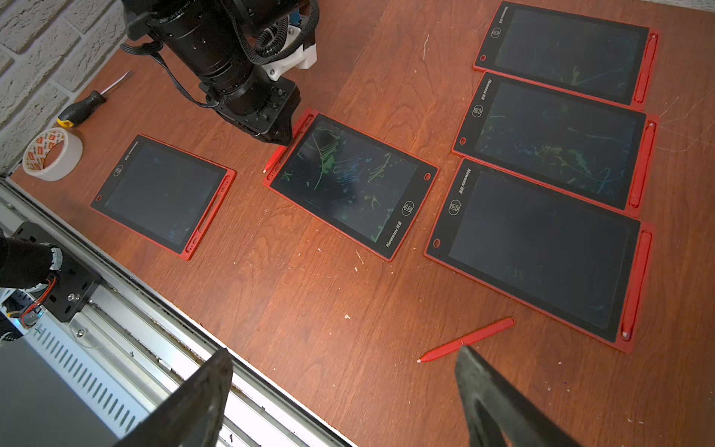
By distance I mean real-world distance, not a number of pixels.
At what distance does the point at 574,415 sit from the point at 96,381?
0.562m

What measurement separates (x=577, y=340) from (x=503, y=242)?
11.9 cm

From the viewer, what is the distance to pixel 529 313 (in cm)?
28.5

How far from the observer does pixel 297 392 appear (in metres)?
0.291

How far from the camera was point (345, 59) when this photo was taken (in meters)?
0.420

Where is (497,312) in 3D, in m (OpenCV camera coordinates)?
(0.172, 0.098, 0.289)

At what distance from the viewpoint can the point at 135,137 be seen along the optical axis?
0.435 metres

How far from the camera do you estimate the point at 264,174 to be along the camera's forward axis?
0.378 meters

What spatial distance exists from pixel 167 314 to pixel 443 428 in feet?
1.214

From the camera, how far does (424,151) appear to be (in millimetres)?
355

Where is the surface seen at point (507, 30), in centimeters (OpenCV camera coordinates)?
(25.4, -28.2, 39.7)

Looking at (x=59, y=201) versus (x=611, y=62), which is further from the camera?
(x=59, y=201)

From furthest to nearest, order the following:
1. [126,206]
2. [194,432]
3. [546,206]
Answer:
[126,206] → [546,206] → [194,432]

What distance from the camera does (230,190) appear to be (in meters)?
0.377

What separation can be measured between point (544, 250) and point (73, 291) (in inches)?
24.97

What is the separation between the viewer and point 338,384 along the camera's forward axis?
0.944 feet

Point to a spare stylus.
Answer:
[466,340]

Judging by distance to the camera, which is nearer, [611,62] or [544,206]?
[544,206]

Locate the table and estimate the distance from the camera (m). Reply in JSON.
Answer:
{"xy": [309, 309], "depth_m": 0.315}
